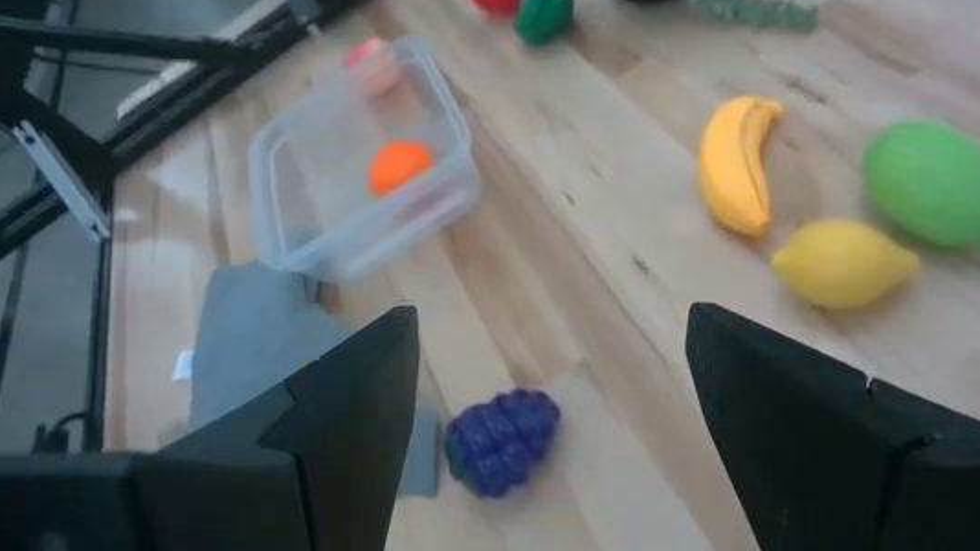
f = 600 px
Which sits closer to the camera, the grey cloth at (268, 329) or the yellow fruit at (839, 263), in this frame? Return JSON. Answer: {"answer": "yellow fruit"}
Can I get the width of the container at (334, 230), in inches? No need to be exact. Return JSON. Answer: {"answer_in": 7}
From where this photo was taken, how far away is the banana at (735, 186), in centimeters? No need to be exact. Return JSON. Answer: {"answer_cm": 33}
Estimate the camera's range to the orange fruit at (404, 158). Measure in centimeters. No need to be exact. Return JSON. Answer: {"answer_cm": 45}
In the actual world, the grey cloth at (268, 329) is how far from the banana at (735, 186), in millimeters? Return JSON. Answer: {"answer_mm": 322}
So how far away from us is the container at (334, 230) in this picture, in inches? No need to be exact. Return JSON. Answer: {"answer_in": 15}
